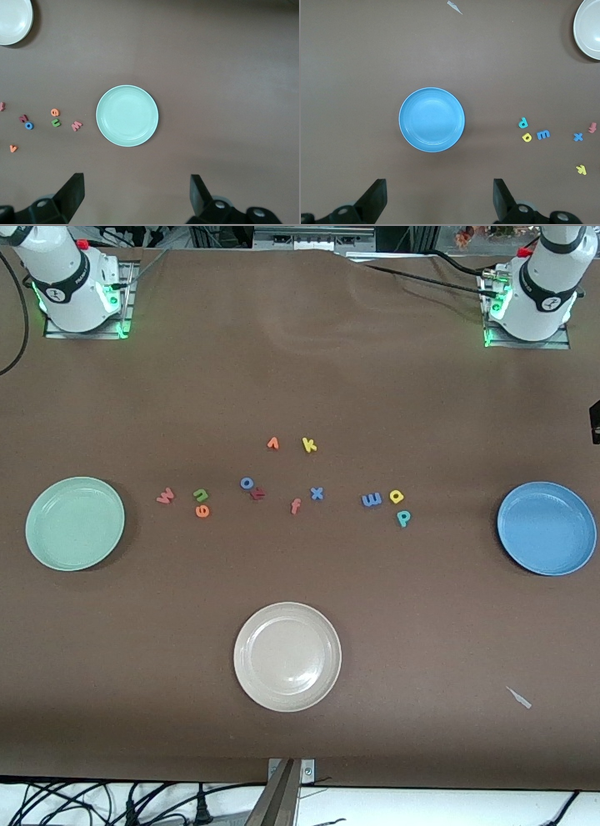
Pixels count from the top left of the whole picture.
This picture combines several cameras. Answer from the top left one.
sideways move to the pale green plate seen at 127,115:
left 6.1 centimeters
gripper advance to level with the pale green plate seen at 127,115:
43.2 centimeters
